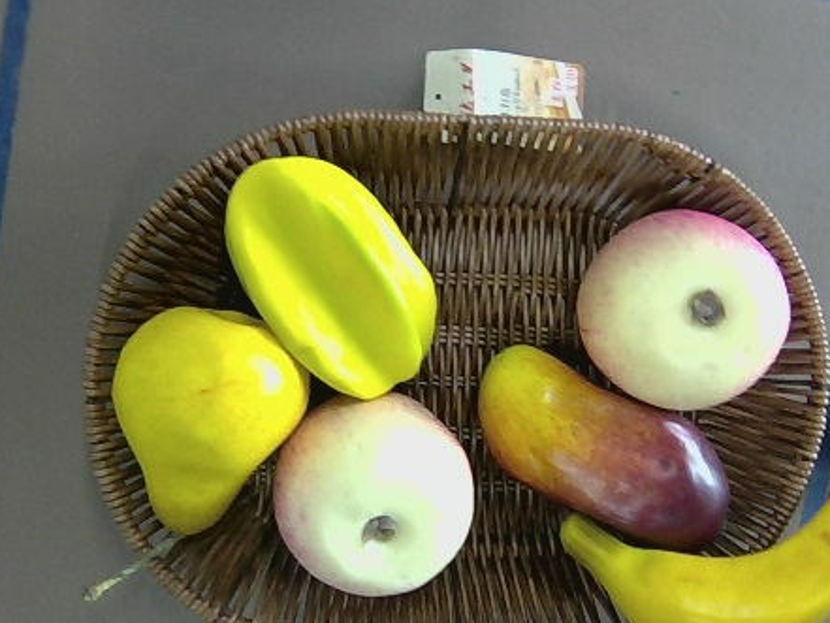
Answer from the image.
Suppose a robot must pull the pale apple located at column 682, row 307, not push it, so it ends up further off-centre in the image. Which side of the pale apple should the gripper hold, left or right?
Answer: right
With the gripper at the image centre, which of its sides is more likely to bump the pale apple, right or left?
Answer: right
